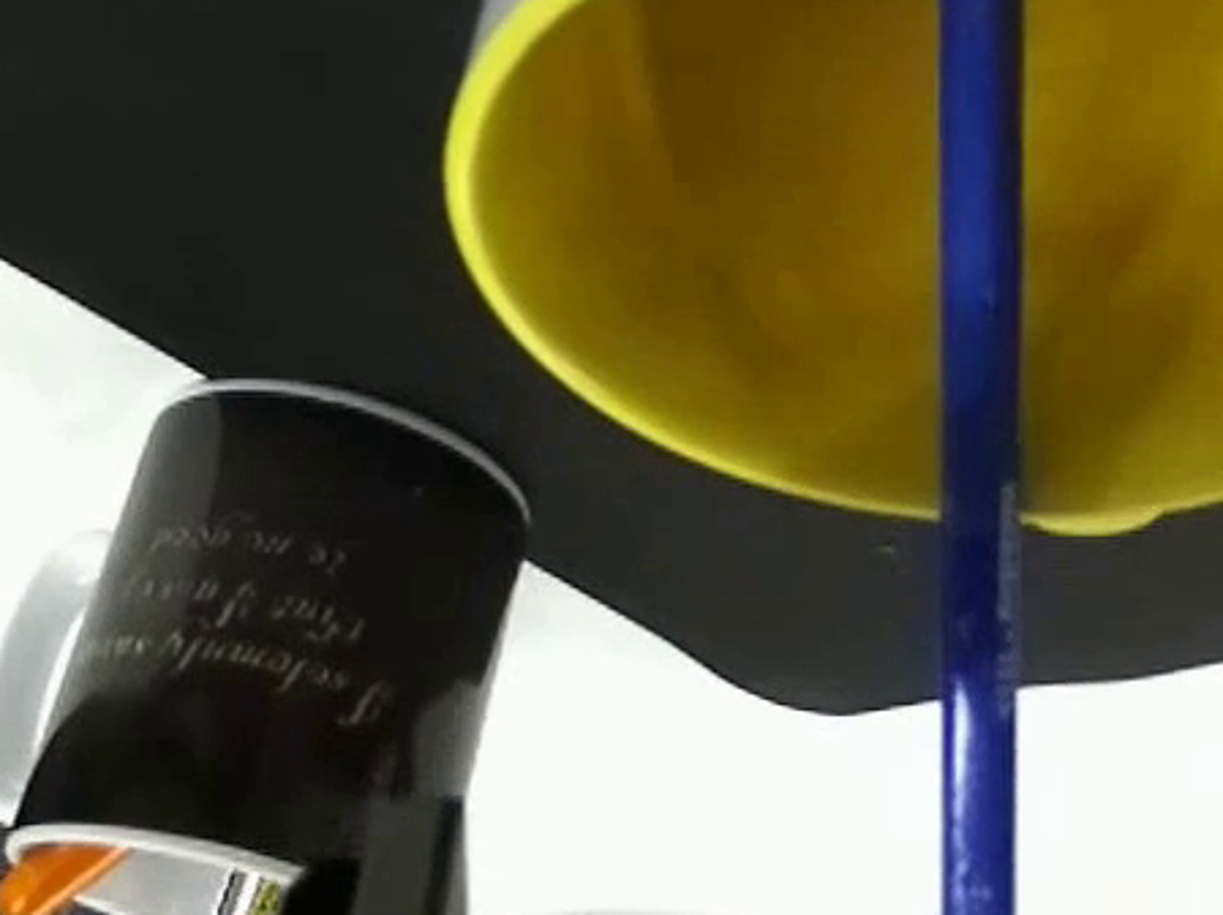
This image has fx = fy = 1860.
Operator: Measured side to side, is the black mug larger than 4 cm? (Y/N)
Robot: Y
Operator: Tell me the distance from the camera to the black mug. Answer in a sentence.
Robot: The black mug has a depth from the camera of 36.1 cm.
